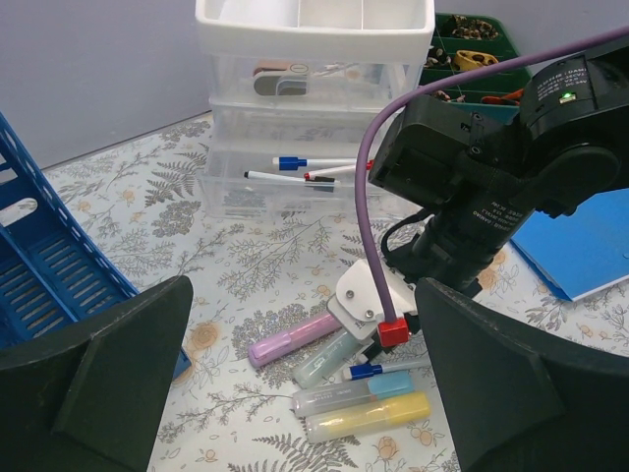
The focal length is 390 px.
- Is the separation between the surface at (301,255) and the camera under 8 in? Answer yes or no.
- No.
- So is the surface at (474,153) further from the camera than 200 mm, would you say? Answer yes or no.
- Yes.
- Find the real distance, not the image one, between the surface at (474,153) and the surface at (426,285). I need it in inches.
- 5.5 in.
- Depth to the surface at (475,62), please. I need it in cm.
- 64.8 cm.
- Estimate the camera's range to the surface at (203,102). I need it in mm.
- 669 mm.
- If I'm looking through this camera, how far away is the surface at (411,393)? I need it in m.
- 0.370 m.
